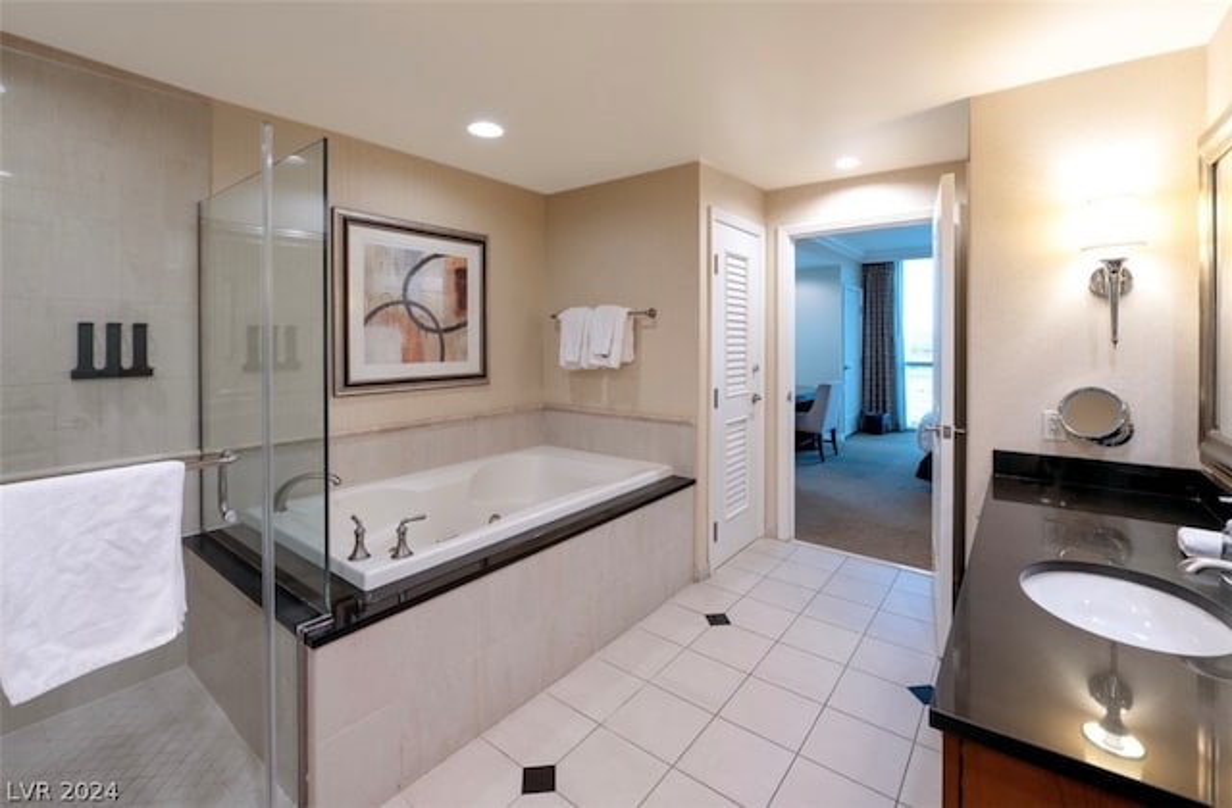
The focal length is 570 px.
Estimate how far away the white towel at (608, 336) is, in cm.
326.1
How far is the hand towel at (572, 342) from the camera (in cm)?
340.2
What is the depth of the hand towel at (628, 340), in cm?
327.3
